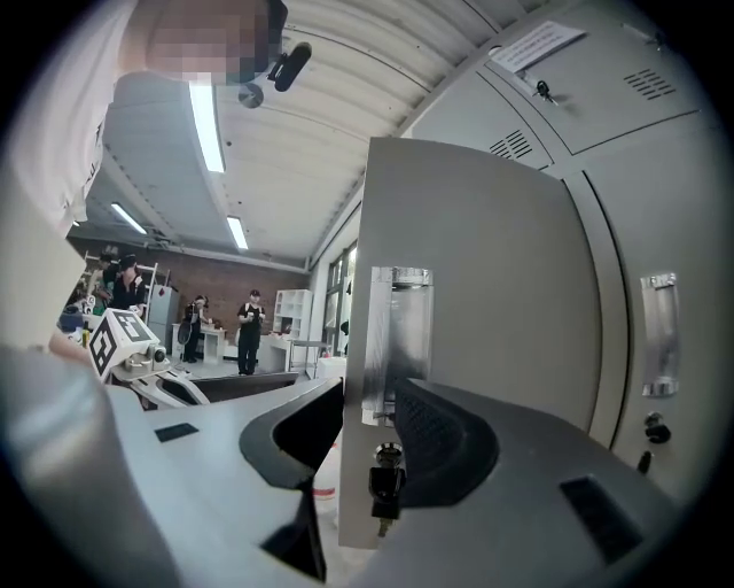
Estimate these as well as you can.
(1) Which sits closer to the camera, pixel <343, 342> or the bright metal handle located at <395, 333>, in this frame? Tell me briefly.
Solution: Looks like the bright metal handle located at <395, 333>.
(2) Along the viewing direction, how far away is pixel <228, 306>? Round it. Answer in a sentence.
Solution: Pixel <228, 306> sits about 11ft away.
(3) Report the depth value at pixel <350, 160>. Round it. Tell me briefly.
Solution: Approximately 5ft.
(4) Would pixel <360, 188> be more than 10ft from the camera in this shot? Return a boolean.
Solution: false
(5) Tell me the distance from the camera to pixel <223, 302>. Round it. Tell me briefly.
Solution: Roughly 11ft.
